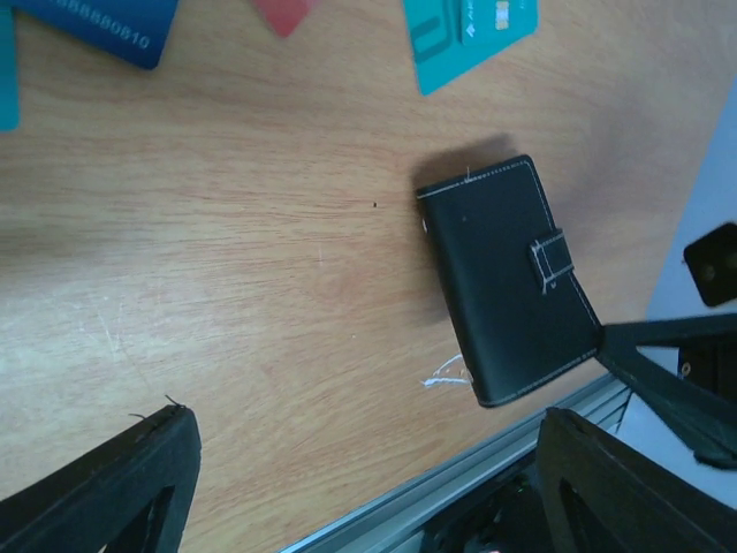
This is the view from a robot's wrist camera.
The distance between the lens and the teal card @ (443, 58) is 7 in.
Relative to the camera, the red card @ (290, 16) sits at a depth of 5 in.
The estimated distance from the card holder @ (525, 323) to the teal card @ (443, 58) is 5 in.
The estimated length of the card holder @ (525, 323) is 4 in.
